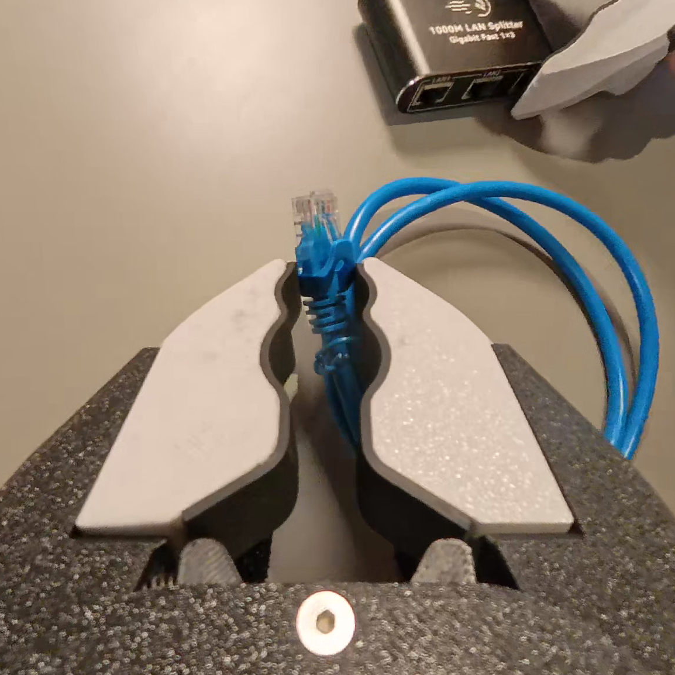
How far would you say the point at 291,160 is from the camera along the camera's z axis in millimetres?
173

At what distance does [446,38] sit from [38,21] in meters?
0.150

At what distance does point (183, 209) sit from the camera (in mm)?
159

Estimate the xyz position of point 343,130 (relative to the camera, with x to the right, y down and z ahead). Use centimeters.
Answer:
(0.2, -8.4, 18.2)

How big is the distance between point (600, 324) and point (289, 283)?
0.134 meters

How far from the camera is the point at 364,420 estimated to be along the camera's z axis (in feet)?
0.263

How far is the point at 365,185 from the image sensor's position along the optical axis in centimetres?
17.9

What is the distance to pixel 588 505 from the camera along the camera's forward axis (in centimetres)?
6.8

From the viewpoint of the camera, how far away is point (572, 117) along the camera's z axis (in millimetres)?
216

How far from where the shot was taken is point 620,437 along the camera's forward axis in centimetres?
17.8

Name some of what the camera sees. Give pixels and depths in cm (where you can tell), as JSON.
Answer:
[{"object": "blue ethernet cord", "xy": [619, 288]}, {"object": "black switch", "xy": [454, 33], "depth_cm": 17.7}]

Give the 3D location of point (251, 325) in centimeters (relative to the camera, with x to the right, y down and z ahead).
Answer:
(-1.8, -0.4, 10.0)

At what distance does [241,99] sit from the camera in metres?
0.173
